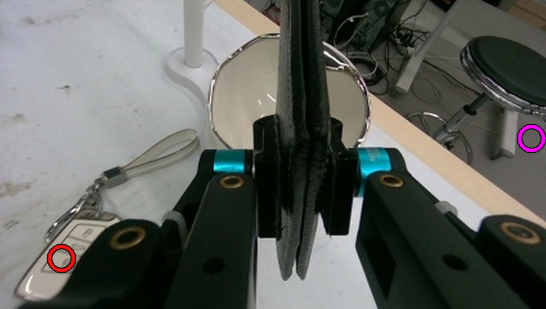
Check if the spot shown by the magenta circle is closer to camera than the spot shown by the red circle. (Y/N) N.
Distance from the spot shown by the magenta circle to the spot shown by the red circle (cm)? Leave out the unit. 204.3
